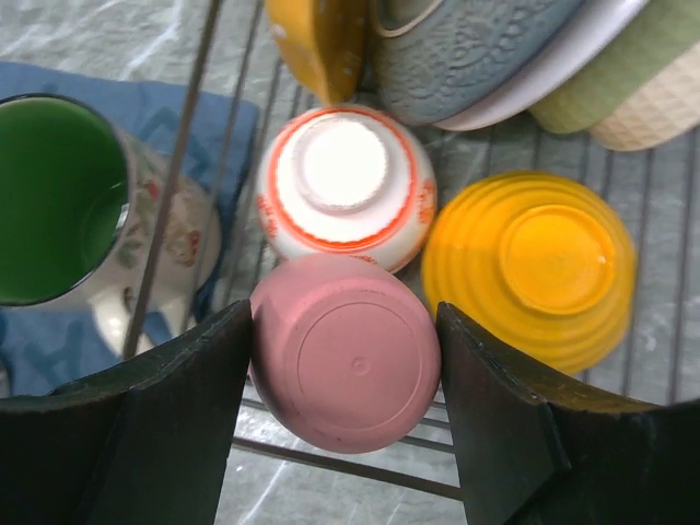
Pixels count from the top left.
Prompt: How wide do my fingers need to spread to hold the pink cup?
Response: 0.057m

Prompt: Checking: how far is the yellow bowl located at column 531, row 254 from my camera right now?
Response: 0.215m

